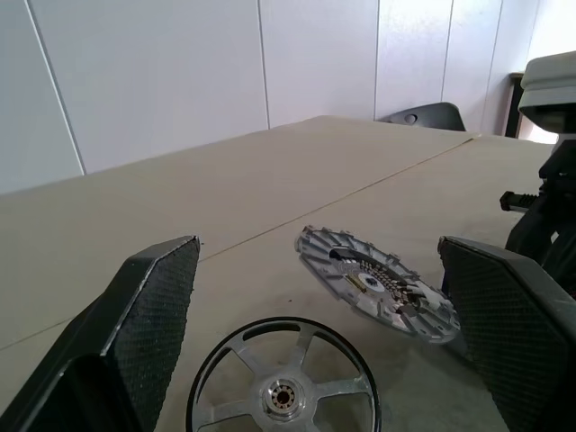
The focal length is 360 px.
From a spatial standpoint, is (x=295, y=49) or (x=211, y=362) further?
(x=295, y=49)

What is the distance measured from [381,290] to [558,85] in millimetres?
140

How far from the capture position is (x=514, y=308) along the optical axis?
0.229 feet

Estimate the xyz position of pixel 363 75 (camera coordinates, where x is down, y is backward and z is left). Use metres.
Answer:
(-0.384, -0.946, -0.200)

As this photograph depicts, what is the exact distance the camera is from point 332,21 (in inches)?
32.72

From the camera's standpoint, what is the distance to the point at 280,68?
0.775 m

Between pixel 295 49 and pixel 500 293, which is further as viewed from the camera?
pixel 295 49

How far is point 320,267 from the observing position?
0.170 m

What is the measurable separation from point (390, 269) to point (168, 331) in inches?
5.72

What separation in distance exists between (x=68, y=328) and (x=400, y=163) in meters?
0.518

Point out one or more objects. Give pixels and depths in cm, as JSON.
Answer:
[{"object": "rotor", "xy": [283, 396], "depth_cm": 15.3}]

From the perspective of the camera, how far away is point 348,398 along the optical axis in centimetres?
17.7

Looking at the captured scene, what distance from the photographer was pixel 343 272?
17.3cm

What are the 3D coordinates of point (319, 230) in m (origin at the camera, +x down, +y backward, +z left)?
(0.008, -0.197, -0.017)

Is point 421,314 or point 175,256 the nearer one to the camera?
point 175,256

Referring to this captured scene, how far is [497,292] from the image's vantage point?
0.075m

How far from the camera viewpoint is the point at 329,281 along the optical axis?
163 millimetres
